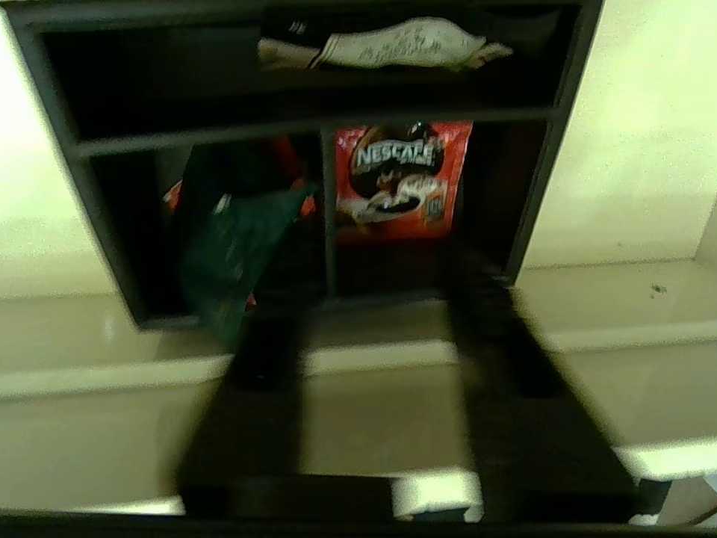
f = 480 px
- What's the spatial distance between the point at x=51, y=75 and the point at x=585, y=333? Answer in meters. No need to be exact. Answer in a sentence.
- From the point at x=51, y=75 to the point at x=585, y=333 it is 0.23 metres.
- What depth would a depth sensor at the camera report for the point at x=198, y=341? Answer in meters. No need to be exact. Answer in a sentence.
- The camera sees the point at x=198, y=341 at a depth of 0.22 metres.
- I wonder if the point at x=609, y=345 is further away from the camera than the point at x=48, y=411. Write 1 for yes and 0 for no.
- 1
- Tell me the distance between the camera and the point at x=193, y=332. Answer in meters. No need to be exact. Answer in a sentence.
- The distance between the lens and the point at x=193, y=332 is 0.22 metres.
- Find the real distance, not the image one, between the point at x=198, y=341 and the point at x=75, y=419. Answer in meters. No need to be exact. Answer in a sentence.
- A string stretched from the point at x=198, y=341 to the point at x=75, y=419 would measure 0.06 metres.
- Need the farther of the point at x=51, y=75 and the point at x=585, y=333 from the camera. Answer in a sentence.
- Of the point at x=51, y=75 and the point at x=585, y=333, the camera is farther from the point at x=585, y=333.
